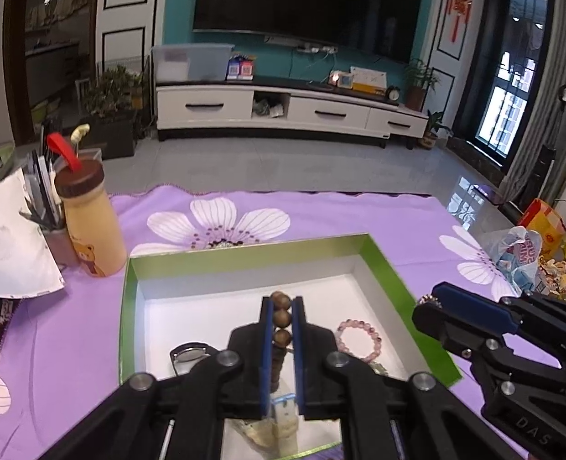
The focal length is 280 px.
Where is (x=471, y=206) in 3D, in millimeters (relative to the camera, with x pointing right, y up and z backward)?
(1330, 166, -1651)

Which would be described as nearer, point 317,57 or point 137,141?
point 137,141

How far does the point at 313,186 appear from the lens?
146.7cm

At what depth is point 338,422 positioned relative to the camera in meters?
0.217

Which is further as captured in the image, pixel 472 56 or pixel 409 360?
pixel 472 56

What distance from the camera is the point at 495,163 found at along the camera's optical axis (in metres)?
2.116

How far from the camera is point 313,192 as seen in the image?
0.532m

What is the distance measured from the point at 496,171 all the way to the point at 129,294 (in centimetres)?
285.2

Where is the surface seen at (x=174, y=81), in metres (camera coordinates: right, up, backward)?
(-0.651, 0.893, -1.427)

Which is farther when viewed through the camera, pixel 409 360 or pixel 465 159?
pixel 465 159

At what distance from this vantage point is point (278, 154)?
1.694 meters

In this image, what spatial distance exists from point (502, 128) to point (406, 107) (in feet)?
3.811

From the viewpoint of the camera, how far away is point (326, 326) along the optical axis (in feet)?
1.001

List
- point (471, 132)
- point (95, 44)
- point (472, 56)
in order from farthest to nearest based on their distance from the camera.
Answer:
point (471, 132) → point (472, 56) → point (95, 44)

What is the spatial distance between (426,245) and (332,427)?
35.7cm

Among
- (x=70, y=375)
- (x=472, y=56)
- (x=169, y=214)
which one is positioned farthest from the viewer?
(x=472, y=56)

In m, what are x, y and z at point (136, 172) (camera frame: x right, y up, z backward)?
(-0.788, 0.311, -1.343)

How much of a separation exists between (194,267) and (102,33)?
79.58 inches

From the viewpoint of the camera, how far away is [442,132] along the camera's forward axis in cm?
240.9

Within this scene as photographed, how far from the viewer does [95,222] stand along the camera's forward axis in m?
0.268

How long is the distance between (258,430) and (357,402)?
17.8 cm

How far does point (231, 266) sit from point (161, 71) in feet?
5.228

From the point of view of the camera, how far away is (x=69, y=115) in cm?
202.0
